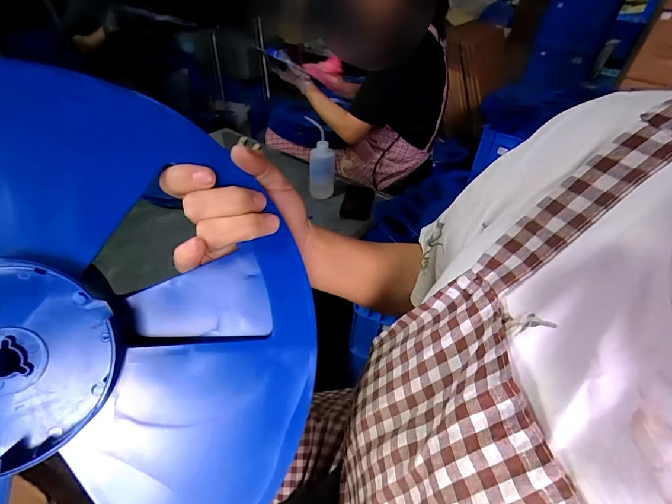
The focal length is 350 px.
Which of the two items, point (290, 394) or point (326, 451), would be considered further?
point (326, 451)

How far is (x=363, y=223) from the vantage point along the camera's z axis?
3.180ft

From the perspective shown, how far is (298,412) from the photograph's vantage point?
221mm

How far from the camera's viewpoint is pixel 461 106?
2.315 metres

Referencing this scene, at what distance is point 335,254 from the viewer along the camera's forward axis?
12.75 inches

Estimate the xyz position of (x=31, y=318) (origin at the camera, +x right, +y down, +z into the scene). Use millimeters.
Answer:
(-159, 34, 182)

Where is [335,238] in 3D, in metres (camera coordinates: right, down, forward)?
(0.000, -0.013, 0.332)

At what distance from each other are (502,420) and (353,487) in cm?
15.1

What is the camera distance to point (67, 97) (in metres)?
0.201

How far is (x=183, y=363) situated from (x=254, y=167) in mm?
130

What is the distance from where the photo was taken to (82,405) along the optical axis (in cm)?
18.6

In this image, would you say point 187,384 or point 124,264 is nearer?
point 187,384

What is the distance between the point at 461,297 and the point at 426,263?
107 mm

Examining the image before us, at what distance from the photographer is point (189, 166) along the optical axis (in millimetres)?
213

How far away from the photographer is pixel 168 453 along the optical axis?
200 millimetres

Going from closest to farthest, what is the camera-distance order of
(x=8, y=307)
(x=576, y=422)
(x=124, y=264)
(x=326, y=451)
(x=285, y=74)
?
1. (x=576, y=422)
2. (x=8, y=307)
3. (x=326, y=451)
4. (x=124, y=264)
5. (x=285, y=74)

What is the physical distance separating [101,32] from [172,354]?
2248 millimetres

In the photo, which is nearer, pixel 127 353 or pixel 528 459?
pixel 528 459

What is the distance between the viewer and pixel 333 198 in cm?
105.4

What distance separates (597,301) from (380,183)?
1.107 m

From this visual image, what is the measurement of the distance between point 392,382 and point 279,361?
0.267 feet

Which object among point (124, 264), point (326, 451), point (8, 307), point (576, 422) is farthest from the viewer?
point (124, 264)

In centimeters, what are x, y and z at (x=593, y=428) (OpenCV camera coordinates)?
(10.9, 7.5, 14.8)
